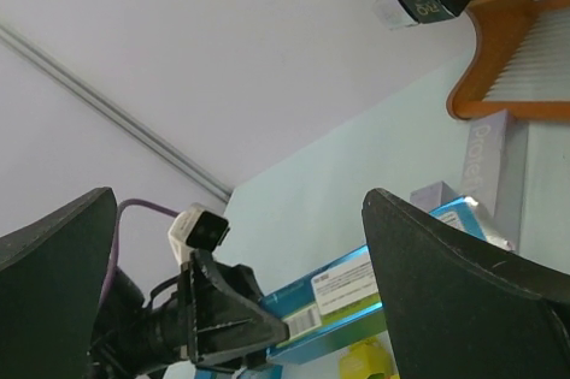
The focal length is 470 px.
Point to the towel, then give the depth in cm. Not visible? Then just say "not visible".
not visible

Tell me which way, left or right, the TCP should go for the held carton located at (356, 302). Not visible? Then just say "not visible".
right

